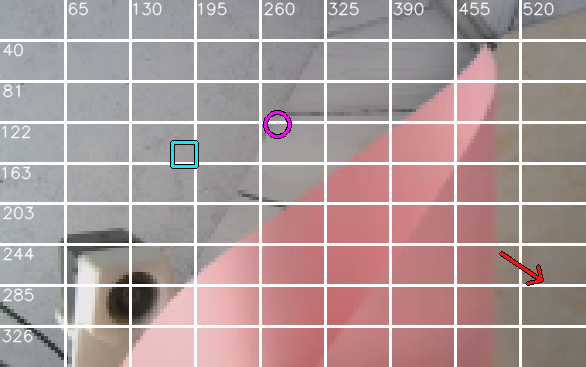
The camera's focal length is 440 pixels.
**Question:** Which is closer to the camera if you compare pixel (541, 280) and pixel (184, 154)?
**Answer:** pixel (541, 280)

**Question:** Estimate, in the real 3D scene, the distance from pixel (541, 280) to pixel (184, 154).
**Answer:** 45.2 cm

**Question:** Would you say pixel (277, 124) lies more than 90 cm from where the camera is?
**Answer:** no

